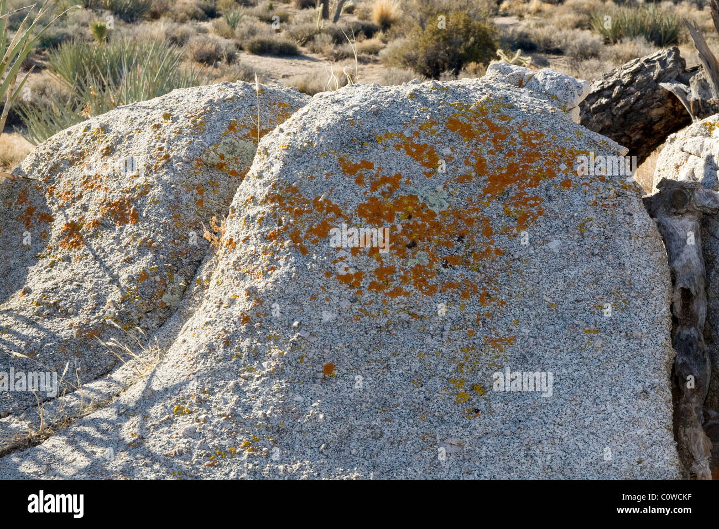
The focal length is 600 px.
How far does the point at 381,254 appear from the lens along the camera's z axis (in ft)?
10.9

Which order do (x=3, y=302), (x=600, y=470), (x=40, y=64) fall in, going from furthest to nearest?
(x=40, y=64) → (x=3, y=302) → (x=600, y=470)

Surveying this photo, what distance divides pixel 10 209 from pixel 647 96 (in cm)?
547

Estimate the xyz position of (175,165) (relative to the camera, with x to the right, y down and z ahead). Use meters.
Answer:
(-1.26, -0.68, 4.09)

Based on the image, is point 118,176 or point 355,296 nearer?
point 355,296

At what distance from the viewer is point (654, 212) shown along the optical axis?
12.3 feet

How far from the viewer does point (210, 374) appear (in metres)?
3.16

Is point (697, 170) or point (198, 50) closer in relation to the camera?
point (697, 170)

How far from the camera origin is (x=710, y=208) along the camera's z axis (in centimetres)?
365

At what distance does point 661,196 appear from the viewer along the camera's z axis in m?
3.75

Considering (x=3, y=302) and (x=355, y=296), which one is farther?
(x=3, y=302)

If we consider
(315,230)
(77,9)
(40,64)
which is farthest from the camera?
(77,9)

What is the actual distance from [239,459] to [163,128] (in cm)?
256

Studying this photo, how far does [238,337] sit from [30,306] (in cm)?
164

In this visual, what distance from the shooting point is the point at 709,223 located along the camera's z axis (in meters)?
3.70

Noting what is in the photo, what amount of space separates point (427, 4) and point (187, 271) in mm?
15273

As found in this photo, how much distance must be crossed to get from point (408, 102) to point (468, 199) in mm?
836

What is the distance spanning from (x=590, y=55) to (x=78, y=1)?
14860 millimetres

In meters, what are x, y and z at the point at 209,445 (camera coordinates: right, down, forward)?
(-0.73, 0.89, 2.93)

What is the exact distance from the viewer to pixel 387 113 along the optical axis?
381 centimetres

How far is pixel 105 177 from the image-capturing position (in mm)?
4270

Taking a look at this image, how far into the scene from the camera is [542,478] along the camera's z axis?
2791mm

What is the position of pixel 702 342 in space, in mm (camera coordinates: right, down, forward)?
(1874, 425, 3268)
